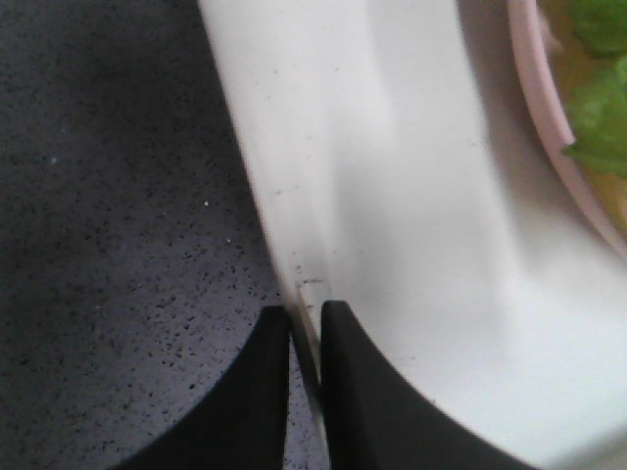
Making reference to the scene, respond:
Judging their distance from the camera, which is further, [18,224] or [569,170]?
[18,224]

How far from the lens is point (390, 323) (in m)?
0.140

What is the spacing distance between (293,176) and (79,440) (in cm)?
15.9

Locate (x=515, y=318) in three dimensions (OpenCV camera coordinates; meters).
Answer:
(0.065, 0.032, 0.149)

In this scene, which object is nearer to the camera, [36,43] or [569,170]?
[569,170]

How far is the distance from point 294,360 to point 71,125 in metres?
0.156

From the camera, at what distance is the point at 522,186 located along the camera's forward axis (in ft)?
0.501

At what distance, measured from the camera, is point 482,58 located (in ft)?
0.491

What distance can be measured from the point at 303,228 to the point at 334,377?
0.057 m

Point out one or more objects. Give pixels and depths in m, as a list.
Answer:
- tray (392, 196): 0.142 m
- leaf (603, 108): 0.123 m

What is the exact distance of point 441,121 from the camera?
0.146 metres

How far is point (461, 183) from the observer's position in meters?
0.148

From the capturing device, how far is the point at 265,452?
6.1cm

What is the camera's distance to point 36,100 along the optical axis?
0.234 metres

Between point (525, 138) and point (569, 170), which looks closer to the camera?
point (569, 170)

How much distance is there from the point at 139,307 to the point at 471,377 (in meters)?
0.148

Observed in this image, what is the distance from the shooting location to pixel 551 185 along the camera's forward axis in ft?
0.507

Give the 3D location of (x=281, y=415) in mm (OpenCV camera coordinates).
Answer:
(-3, 30, 73)
